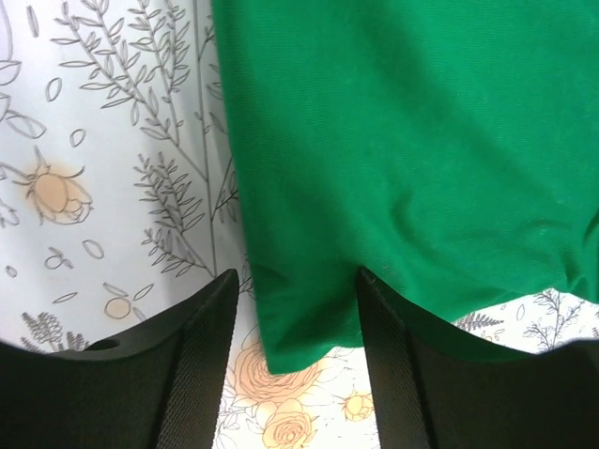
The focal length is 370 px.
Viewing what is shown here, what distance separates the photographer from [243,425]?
0.18 m

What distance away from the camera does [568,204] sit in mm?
174

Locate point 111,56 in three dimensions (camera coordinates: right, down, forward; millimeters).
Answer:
(-60, -54, 117)

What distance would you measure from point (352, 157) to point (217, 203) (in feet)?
0.18

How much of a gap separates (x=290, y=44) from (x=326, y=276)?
8.7 cm

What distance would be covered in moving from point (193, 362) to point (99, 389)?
4.1cm

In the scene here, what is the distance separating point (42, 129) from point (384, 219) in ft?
0.41

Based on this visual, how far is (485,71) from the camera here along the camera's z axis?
141mm

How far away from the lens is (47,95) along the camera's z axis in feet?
0.38

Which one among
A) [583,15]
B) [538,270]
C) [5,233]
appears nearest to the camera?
[5,233]

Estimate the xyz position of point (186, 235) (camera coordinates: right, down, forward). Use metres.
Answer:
(-0.043, 0.004, 0.141)

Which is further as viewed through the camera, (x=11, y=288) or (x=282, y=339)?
(x=282, y=339)

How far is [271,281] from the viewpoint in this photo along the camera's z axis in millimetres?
148

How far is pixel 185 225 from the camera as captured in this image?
0.14 metres

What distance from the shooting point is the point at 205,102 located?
0.13m

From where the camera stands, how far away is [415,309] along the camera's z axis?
0.10 m

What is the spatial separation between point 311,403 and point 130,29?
178mm

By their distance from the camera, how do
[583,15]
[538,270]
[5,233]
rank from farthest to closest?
[538,270] → [583,15] → [5,233]

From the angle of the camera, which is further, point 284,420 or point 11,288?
point 284,420

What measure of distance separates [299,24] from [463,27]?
0.200ft

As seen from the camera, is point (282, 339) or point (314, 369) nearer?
point (282, 339)

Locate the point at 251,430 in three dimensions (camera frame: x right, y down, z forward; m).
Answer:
(-0.024, 0.102, 0.179)

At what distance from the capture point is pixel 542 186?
0.17 metres
